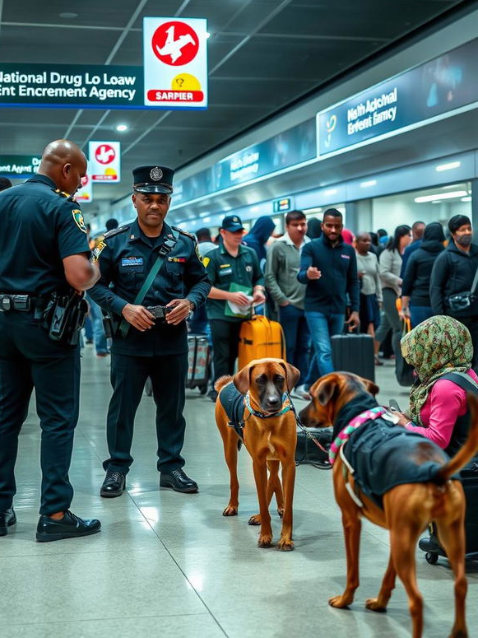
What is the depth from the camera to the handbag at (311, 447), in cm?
610.2
